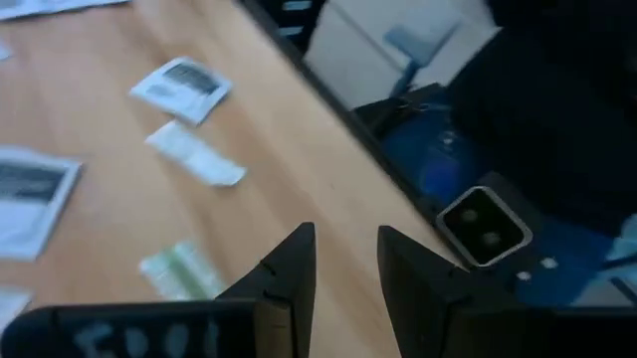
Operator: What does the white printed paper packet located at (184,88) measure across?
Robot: 5.0 centimetres
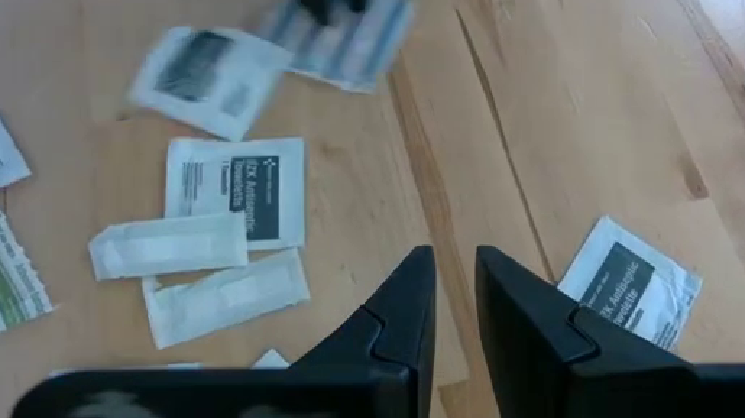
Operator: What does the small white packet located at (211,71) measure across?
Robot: 5.8 centimetres
